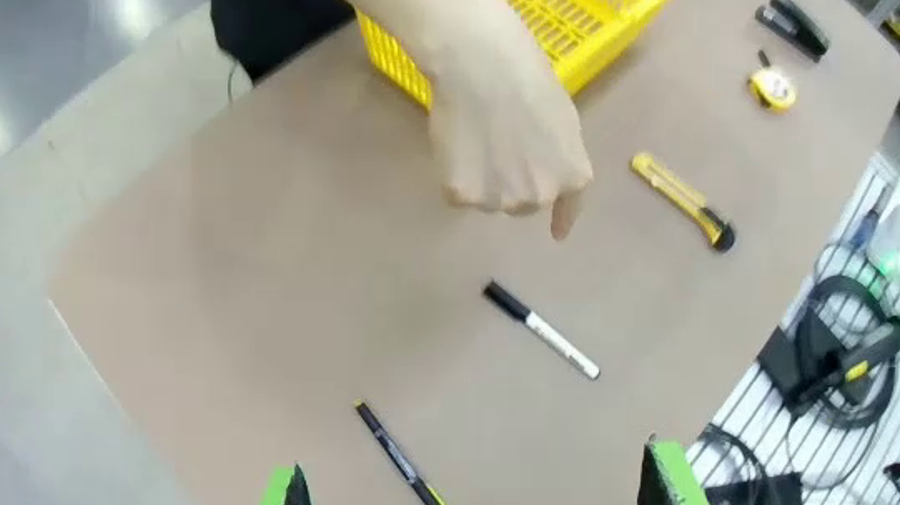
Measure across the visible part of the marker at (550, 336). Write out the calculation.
Real size ~ 13.5 cm
Edges: (486, 286), (597, 373)
Size in the image = sqrt((597 - 486)**2 + (373 - 286)**2) = 141 px
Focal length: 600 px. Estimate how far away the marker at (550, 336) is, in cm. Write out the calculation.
Distance from the camera = focal length * real size / size in the image = 600 * 13.5 / 141 = 57.4 cm
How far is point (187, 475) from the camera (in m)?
0.498
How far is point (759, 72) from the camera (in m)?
0.675
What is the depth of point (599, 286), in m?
0.582
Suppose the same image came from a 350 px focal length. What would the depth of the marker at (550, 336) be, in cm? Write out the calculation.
Distance from the camera = focal length * real size / size in the image = 350 * 13.5 / 141 = 33.5 cm
